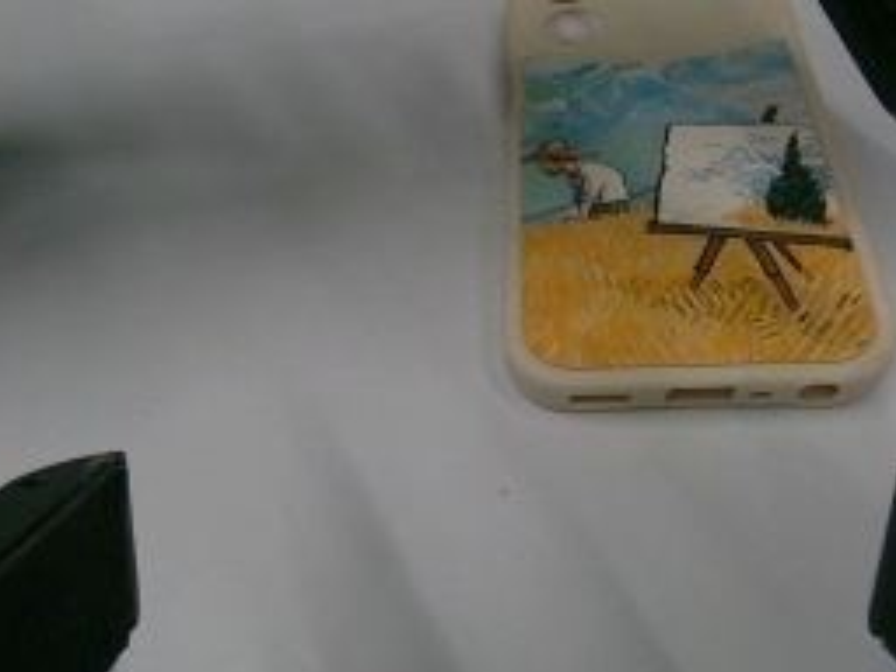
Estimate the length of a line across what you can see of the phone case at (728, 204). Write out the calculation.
Physical span ≈ 8.0 cm
Endpoints: (509, 204), (855, 204)
Apparent span = 855 - 509 = 346 px
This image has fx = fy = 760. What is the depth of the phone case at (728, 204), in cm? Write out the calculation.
Depth = focal length * physical span / apparent span = 760 * 8.0 / 346 = 17.6 cm
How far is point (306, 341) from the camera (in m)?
0.19
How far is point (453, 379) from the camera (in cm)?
17.7
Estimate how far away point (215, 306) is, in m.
0.20
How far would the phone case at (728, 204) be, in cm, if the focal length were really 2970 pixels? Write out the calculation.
Depth = focal length * physical span / apparent span = 2970 * 8.0 / 346 = 68.7 cm
